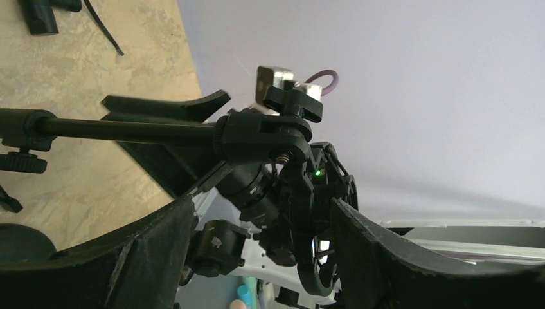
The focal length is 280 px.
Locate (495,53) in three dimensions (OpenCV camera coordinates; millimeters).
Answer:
(416, -195, 518)

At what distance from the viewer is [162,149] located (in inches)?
8.25

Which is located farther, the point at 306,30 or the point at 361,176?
the point at 361,176

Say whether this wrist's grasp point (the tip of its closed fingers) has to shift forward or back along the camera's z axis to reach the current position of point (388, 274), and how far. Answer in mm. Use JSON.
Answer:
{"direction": "back", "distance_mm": 75}

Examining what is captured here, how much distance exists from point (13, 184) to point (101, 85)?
0.536 ft

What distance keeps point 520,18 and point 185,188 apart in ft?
2.059

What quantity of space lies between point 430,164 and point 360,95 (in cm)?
26.3

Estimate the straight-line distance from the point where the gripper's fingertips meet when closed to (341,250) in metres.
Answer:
0.049

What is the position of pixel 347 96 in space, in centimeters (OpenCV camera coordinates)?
(15.2, -12.9, 59.5)

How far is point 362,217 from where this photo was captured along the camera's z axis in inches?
4.33

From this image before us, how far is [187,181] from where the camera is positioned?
22.2cm

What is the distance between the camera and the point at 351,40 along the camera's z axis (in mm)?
532

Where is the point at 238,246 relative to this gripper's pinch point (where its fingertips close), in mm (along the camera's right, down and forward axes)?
(-56, 123, 308)

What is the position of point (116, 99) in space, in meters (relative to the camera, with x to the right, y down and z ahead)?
(-0.142, -0.051, 0.243)

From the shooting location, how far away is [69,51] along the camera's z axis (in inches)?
13.04

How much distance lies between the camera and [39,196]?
301mm

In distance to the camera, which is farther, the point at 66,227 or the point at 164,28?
the point at 164,28

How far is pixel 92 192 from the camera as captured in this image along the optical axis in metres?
0.364

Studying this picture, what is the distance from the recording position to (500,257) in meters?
0.678

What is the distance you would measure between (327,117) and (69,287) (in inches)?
24.06

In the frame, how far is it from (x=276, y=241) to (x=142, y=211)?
257 millimetres

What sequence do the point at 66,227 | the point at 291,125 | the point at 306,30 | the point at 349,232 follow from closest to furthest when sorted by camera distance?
1. the point at 349,232
2. the point at 291,125
3. the point at 66,227
4. the point at 306,30

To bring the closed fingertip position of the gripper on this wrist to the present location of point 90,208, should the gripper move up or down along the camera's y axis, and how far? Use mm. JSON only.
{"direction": "down", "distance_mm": 43}

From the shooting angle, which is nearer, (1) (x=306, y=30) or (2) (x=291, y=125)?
(2) (x=291, y=125)

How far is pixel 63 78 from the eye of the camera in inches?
12.78

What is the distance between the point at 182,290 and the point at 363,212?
51.5cm

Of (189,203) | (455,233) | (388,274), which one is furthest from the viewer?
(455,233)
